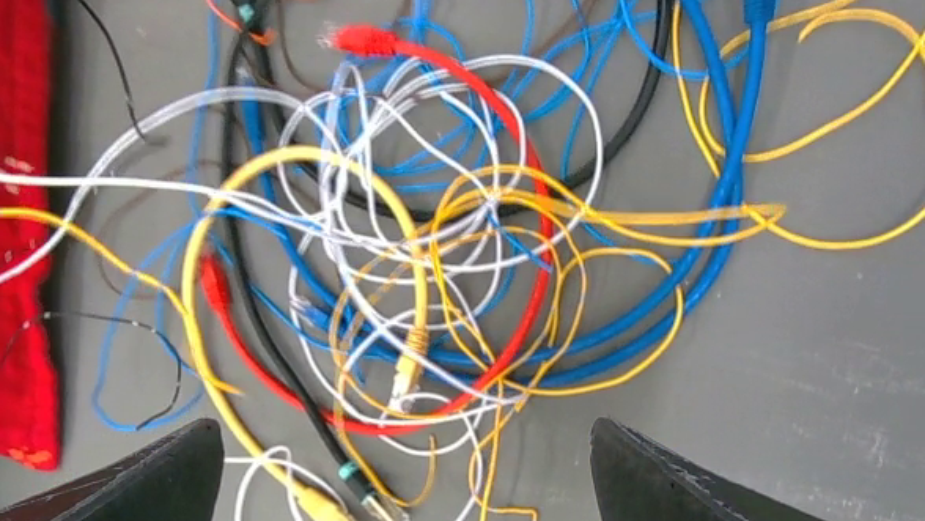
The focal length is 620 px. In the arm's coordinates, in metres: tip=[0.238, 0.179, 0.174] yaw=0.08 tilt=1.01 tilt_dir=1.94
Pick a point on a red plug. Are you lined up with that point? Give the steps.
Red plug: pixel (213, 273)
Where the gripper would land if it went straight down: (546, 415)
Gap right in the image ~ -0.197 m
Gap up in the image ~ 0.081 m
Image right, in the arm's axes = (cos(yaw), sin(yaw)) = (cos(0.08), sin(0.08)) = (0.997, 0.080)
Image up, in the arm's axes = (-sin(yaw), cos(yaw)) = (-0.080, 0.997)
Move = gap right * image right + gap up * image up = -0.197 * (0.997, 0.080) + 0.081 * (-0.080, 0.997) = (-0.203, 0.065) m
New position = tip + move = (0.238, 0.179) + (-0.203, 0.065) = (0.035, 0.244) m
Length of the move = sqrt((-0.203)**2 + 0.065**2) = 0.213 m
Lined up (within 0.02 m)? 0.213 >= 0.02, so no
